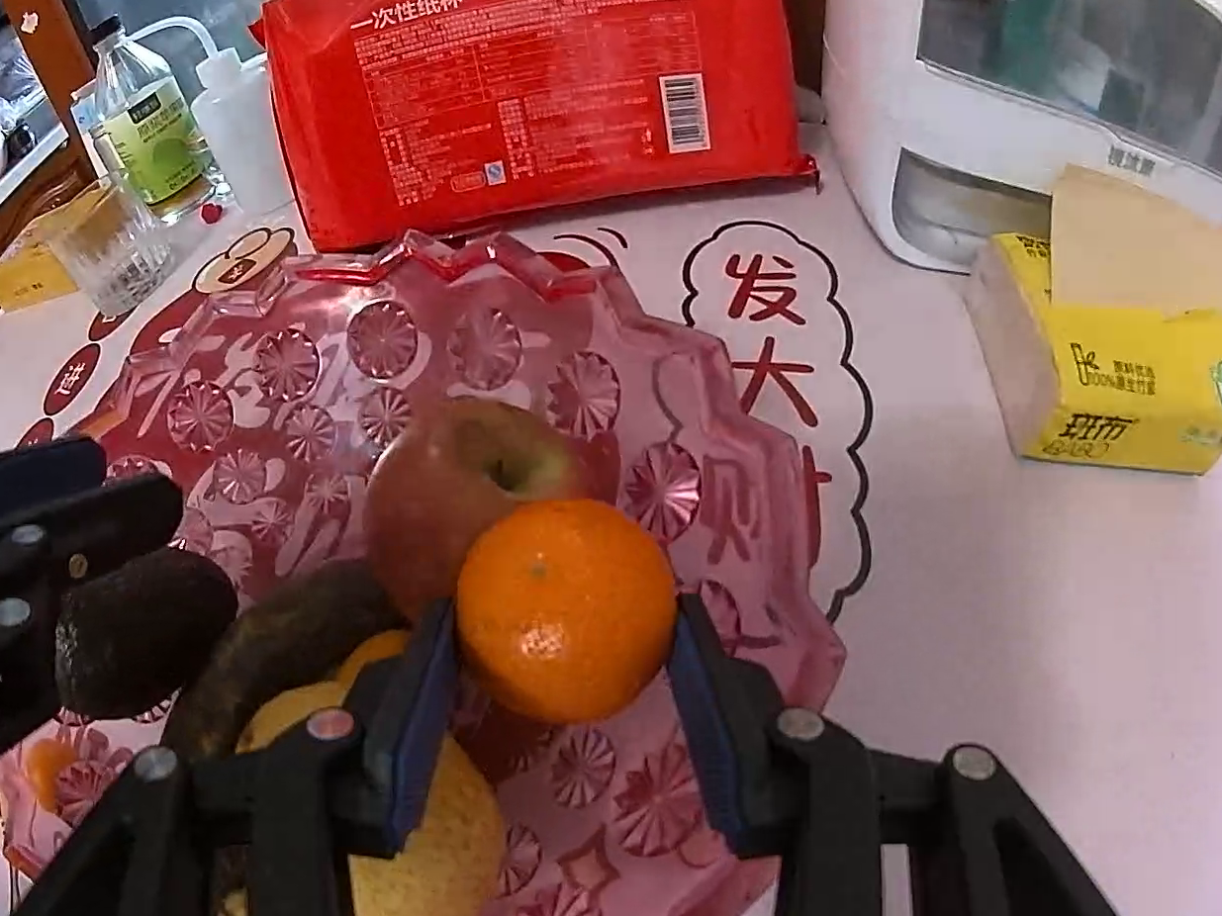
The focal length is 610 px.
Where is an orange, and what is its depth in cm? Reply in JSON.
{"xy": [562, 590], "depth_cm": 10.2}
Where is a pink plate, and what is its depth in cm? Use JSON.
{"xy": [271, 393], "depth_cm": 22.3}
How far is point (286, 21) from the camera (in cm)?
21.9
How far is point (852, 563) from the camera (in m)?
0.192
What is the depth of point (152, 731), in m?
0.184
